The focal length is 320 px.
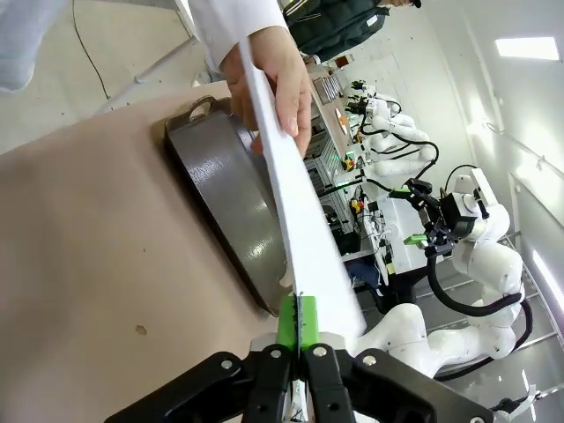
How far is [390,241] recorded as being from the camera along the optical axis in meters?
2.376

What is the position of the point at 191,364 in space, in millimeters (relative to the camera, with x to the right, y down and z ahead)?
(-123, 183, 377)

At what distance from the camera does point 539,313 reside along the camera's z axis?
3.030 metres

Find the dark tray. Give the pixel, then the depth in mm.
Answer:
(225, 198), 561 mm

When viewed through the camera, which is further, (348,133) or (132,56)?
(348,133)

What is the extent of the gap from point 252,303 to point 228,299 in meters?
0.069

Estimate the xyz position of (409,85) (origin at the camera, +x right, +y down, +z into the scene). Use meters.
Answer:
(1.879, -2.120, 4.258)

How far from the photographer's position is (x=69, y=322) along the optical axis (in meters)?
0.246

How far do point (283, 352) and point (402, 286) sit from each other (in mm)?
2733

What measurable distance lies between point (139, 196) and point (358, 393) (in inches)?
14.69

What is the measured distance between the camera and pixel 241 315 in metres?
0.510

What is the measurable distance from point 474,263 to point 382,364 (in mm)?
623

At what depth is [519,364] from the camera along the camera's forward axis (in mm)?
2678

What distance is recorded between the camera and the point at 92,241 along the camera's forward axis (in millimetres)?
301

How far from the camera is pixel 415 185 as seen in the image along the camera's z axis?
0.558 meters

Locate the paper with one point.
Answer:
[300,220]

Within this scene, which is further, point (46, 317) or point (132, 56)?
point (132, 56)

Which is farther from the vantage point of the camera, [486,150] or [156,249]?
[486,150]

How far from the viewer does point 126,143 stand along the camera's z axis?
1.266 ft
